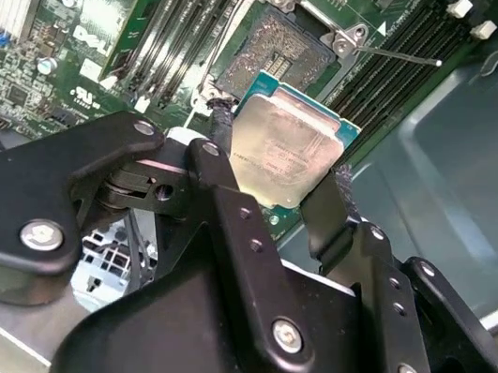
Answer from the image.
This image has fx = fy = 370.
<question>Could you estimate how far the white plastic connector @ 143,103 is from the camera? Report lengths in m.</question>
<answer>0.230 m from the camera.</answer>
